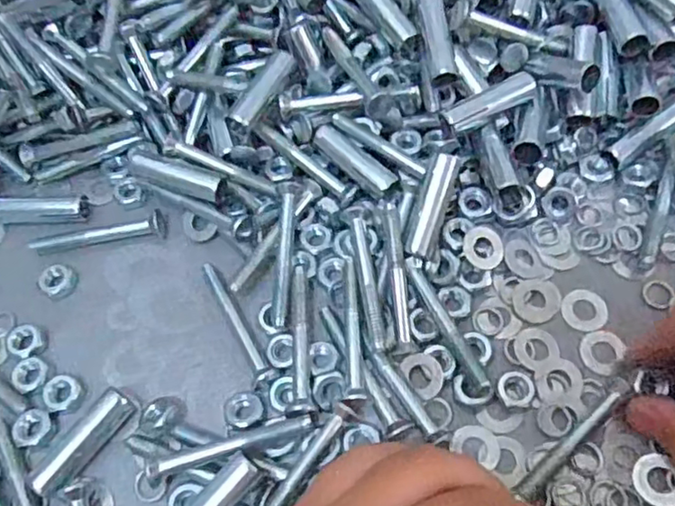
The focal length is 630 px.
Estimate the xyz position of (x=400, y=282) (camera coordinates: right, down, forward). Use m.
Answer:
(0.023, 0.011, 0.226)

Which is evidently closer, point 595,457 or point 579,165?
point 595,457

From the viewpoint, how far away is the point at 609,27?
0.834 ft

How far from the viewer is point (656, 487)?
7.86 inches

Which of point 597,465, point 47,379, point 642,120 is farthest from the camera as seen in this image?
point 642,120

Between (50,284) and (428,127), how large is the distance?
16.5 cm

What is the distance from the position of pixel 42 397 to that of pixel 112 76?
0.437ft

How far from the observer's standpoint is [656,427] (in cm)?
19.9

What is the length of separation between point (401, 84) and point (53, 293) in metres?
0.164

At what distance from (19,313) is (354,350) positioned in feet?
0.442

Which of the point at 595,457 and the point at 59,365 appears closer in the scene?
the point at 595,457

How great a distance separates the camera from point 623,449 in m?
0.208

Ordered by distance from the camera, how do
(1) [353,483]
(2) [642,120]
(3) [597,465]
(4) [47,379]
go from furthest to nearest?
(2) [642,120], (4) [47,379], (3) [597,465], (1) [353,483]

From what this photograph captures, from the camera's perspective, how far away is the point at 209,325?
23.8 cm

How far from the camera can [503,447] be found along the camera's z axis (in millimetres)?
210

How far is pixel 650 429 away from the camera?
0.658 ft

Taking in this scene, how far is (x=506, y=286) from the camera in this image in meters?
0.236

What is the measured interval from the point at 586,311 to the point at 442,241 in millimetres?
59

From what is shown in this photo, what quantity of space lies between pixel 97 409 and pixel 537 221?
0.179 metres

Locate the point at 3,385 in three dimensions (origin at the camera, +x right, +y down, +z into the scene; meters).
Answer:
(-0.123, 0.049, 0.229)

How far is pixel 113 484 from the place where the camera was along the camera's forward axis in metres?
0.213

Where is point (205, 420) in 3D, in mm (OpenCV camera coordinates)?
(-46, 59, 221)

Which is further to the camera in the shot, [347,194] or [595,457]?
[347,194]
